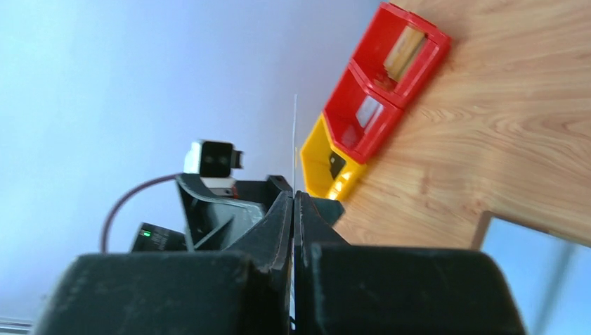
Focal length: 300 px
1. Report the depth difference of the spot at pixel [394, 60] with respect to the spot at pixel [486, 61]. Measure in centimeters. Digits only.
18.5
2. How far away from the viewer does the spot at pixel [201, 165] sit (centimeters)? Digits only.
32.7
3. What's the depth to the spot at pixel [15, 309] (centimeters)? Digits only.
65.4
